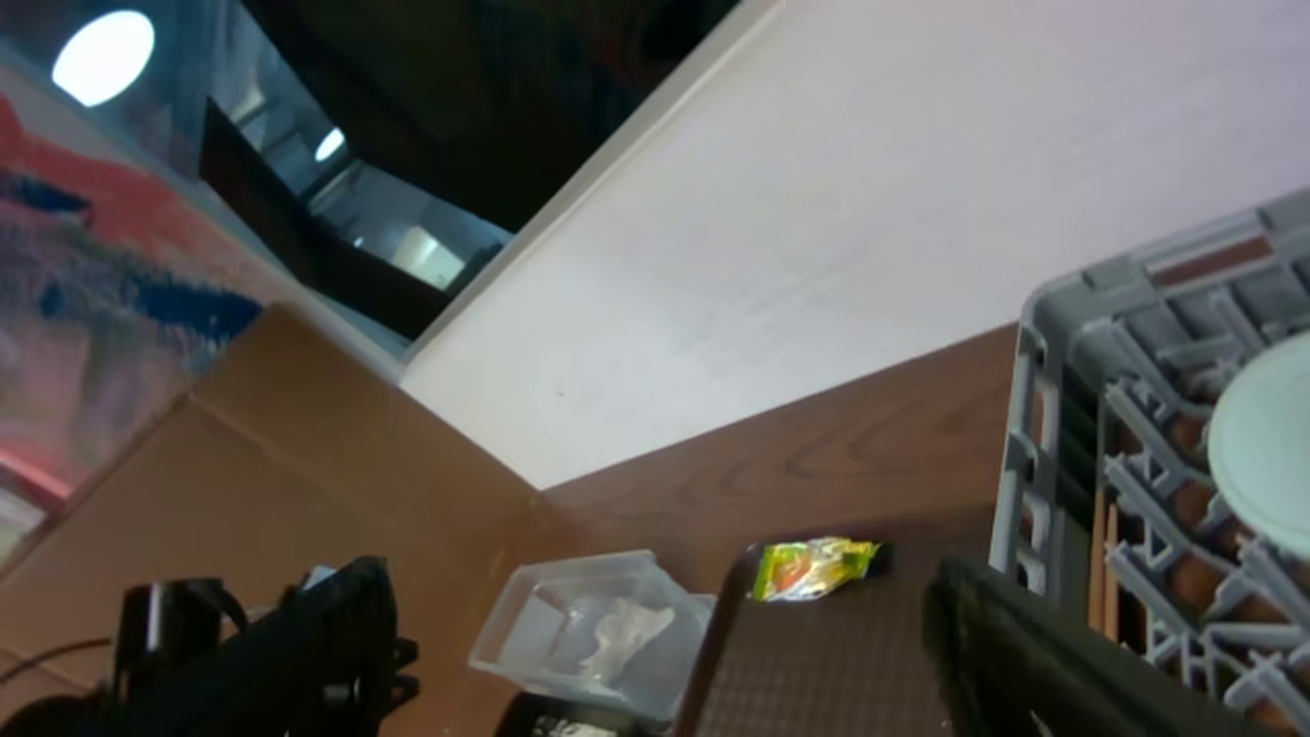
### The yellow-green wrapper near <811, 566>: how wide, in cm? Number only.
5

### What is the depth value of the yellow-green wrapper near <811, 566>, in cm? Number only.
59

